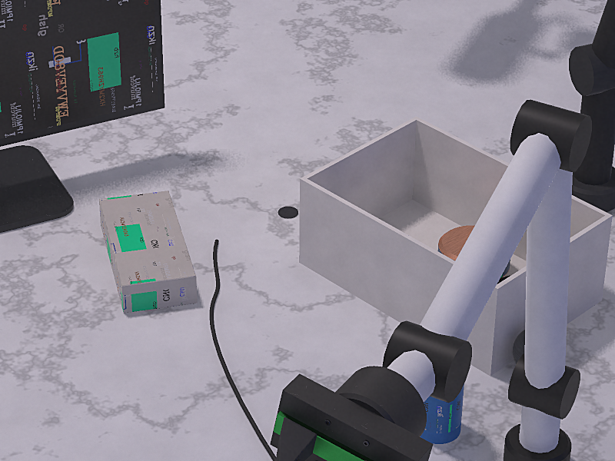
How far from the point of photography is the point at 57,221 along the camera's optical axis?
7.576 feet

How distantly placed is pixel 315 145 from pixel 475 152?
29.7 cm

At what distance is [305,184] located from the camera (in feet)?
7.12

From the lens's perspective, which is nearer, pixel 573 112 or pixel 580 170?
pixel 573 112

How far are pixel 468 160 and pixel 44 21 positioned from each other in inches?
21.10

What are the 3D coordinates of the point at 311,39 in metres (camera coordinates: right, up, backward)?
(0.006, 0.275, -2.694)

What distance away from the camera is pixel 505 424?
200.3cm

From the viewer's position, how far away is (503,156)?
2442 millimetres

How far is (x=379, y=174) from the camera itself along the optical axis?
227.7 cm

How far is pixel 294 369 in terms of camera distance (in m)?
2.08

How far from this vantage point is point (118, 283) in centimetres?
216.9

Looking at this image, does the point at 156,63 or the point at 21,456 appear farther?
the point at 156,63

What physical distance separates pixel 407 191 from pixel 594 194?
230mm

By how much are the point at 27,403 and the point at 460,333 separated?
0.66 meters

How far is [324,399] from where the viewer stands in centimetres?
142.7

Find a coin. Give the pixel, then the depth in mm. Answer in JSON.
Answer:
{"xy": [287, 212], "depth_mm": 2327}

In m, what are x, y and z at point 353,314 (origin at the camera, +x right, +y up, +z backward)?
(0.053, -0.097, -2.160)

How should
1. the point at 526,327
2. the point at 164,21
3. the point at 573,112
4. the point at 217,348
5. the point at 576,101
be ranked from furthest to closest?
the point at 164,21 → the point at 576,101 → the point at 217,348 → the point at 526,327 → the point at 573,112
